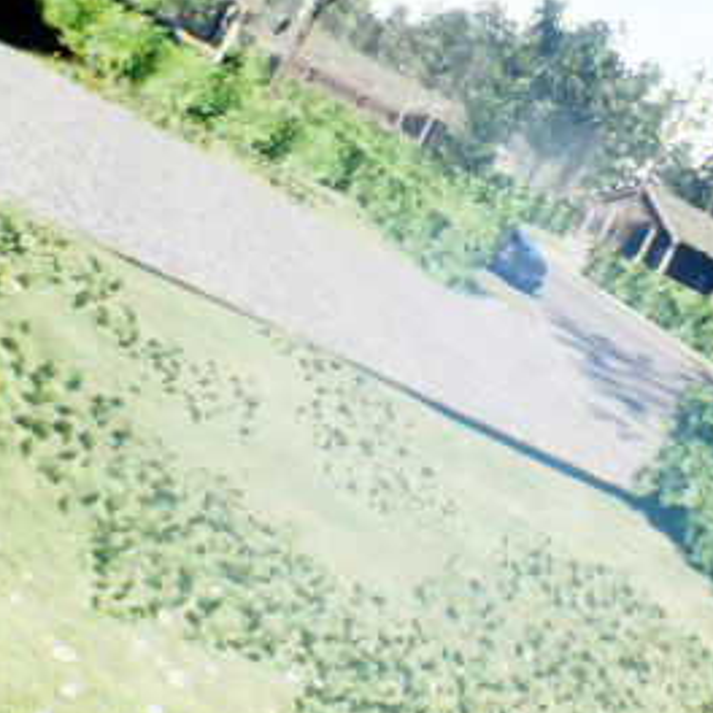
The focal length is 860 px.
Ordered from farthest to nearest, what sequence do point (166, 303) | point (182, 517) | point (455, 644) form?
point (166, 303)
point (455, 644)
point (182, 517)

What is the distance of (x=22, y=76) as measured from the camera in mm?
15369

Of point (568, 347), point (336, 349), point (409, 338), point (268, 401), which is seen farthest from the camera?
point (568, 347)

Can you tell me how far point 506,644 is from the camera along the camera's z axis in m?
6.40

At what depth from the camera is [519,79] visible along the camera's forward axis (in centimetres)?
6128

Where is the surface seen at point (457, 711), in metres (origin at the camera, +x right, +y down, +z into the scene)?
(0.62, 1.98, 5.23)

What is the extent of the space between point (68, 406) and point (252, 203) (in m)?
11.6

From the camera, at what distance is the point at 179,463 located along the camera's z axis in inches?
240

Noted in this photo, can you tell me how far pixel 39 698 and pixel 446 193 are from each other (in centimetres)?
2014

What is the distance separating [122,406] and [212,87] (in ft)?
75.5

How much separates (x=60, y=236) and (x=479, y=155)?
55574 millimetres

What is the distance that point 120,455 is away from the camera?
18.6 ft

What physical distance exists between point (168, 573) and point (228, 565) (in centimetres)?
39

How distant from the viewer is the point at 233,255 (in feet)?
39.0

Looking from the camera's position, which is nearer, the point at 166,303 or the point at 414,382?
the point at 166,303

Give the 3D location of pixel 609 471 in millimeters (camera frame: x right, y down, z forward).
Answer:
(3671, 1638, 12369)

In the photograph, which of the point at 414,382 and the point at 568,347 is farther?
the point at 568,347

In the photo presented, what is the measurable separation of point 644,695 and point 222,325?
5.23 meters

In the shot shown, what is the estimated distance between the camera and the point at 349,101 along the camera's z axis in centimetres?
7785

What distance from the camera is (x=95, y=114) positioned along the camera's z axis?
52.3 ft

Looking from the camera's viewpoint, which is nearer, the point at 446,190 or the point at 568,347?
the point at 568,347

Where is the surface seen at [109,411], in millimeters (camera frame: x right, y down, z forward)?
(-1491, 298, 5985)

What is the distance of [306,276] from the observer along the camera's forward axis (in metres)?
13.2
